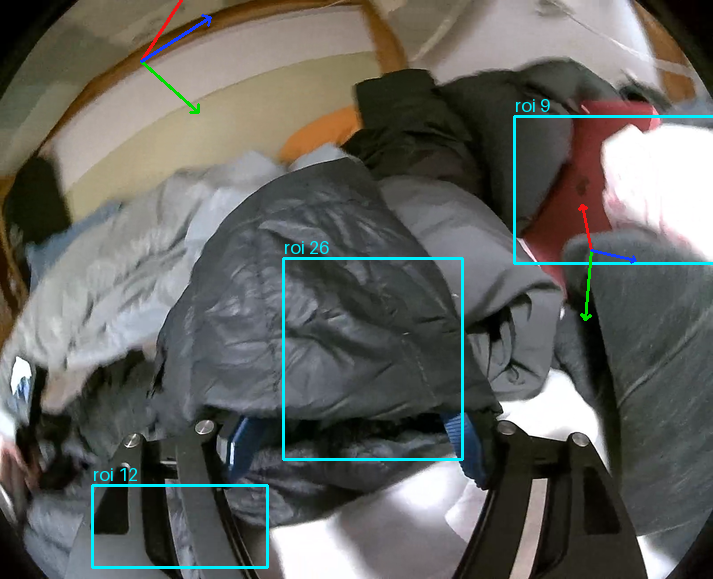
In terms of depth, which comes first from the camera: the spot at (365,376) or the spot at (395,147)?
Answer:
the spot at (365,376)
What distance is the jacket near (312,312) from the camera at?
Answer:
3.4 inches
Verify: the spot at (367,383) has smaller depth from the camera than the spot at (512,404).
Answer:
yes
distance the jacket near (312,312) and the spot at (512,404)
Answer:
5.5 inches
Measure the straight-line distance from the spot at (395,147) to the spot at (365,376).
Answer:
14.9 inches
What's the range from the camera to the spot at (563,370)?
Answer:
5.8 inches
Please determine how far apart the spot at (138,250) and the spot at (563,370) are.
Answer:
32.0 inches
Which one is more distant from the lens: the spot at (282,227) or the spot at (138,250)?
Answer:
the spot at (138,250)
